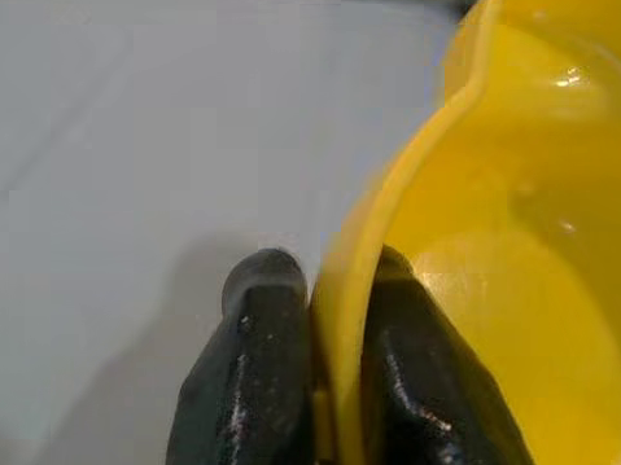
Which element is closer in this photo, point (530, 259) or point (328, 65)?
point (530, 259)

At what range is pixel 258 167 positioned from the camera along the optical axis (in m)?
0.222

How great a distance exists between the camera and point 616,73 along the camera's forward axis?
132mm

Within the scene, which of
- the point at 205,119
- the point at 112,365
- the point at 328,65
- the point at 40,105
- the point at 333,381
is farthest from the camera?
the point at 328,65

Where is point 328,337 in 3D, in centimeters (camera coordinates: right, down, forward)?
(0.2, 1.4, 6.8)

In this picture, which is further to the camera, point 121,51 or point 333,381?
point 121,51

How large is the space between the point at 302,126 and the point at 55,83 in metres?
0.110

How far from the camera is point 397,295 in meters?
0.069

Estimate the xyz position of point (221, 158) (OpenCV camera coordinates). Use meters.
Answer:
(-0.037, -0.030, 0.215)

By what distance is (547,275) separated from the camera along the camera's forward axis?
0.470ft

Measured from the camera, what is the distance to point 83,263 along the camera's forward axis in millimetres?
158

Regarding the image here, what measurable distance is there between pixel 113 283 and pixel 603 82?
14.5 cm

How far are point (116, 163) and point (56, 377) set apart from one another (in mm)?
83

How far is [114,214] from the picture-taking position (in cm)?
17.4

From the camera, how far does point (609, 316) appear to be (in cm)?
14.6

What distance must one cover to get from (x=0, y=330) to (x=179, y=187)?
3.16 inches

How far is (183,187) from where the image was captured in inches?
7.71

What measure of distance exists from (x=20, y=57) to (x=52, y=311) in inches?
4.45

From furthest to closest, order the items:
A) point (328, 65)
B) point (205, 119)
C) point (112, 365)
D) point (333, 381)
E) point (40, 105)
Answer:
point (328, 65)
point (205, 119)
point (40, 105)
point (112, 365)
point (333, 381)

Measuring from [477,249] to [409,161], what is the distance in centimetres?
7.2

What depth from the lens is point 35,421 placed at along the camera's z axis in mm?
125

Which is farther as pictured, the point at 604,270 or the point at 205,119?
the point at 205,119

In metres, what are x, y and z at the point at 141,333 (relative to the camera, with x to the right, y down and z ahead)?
(-0.049, 0.030, 0.152)
